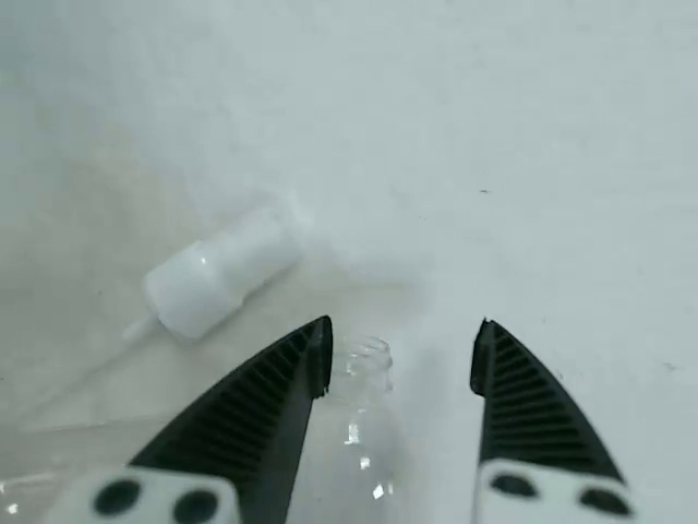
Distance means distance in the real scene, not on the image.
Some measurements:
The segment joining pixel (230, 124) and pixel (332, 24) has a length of 1.5 inches.
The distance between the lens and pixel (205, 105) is 5.4 inches.
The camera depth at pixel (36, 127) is 5.4 inches.
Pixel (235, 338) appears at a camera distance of 5.9 inches.
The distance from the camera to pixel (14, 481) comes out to 6.2 inches.
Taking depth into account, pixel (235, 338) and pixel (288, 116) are 2.7 inches apart.
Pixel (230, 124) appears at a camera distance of 5.5 inches.
